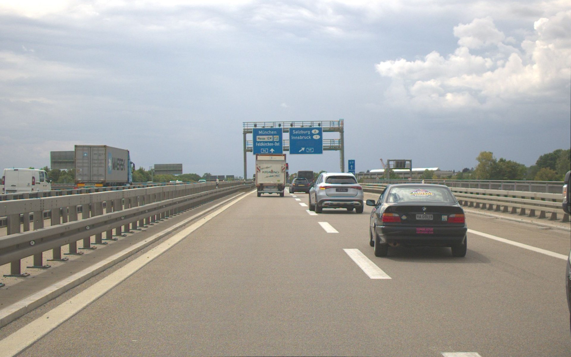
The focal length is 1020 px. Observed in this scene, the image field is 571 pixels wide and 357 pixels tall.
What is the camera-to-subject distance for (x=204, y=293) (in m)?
12.9

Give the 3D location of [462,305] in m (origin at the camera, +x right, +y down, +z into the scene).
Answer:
(2.08, 1.51, 11.86)

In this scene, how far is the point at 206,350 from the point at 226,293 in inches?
163

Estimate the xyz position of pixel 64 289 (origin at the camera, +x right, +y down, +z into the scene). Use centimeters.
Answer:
(-270, 141, 1257)

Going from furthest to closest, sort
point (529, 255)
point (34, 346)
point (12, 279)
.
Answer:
point (529, 255) > point (12, 279) > point (34, 346)

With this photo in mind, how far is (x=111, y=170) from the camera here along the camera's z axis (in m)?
78.2

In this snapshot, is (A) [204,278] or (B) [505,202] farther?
(B) [505,202]

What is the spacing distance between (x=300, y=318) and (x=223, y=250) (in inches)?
369

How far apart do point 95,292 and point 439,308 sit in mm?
4421

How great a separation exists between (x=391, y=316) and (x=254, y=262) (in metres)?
6.88

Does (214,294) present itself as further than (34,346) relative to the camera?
Yes

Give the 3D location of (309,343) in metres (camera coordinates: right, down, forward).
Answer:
(0.23, 1.49, 9.06)

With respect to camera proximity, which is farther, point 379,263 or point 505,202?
point 505,202

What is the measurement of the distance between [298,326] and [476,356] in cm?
205

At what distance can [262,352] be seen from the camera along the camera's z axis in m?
8.67

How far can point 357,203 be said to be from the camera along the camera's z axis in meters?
39.2

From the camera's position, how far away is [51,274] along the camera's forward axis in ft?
47.1

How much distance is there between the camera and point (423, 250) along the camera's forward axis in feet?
59.8

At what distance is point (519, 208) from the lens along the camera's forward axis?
3958 centimetres

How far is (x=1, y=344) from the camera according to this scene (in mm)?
9052

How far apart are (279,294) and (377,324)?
2.74m

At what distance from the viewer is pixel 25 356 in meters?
8.41

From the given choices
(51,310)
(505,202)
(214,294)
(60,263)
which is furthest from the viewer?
(505,202)
